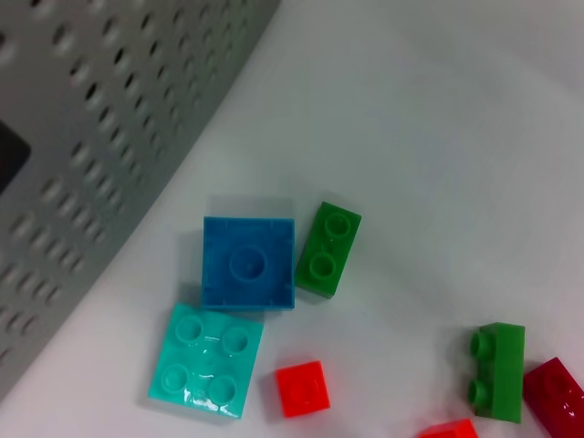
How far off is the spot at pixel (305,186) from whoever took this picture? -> ~208 mm
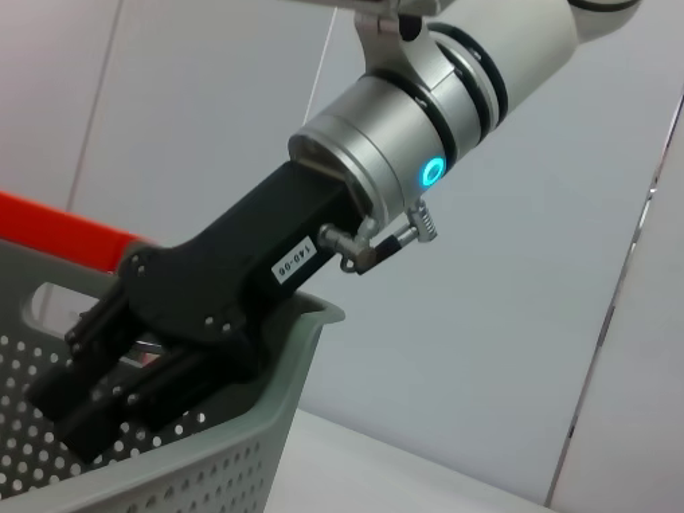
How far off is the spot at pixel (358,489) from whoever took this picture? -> ~705 mm
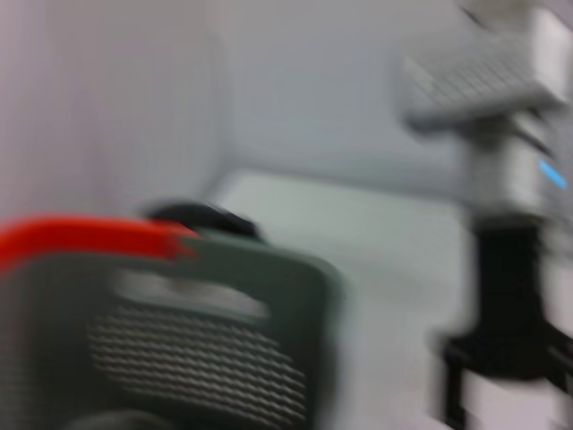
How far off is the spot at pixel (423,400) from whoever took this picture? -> ~497 mm
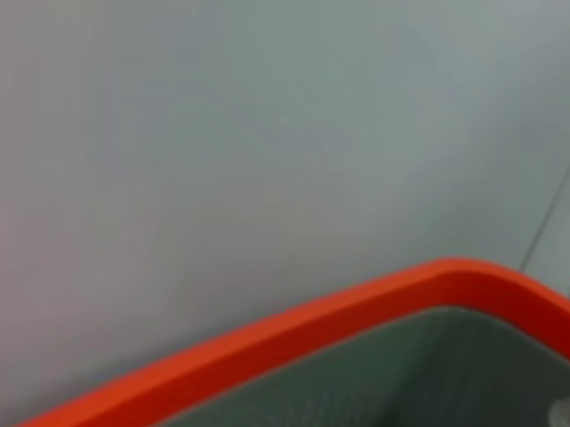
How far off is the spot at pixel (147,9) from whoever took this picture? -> ~236 mm
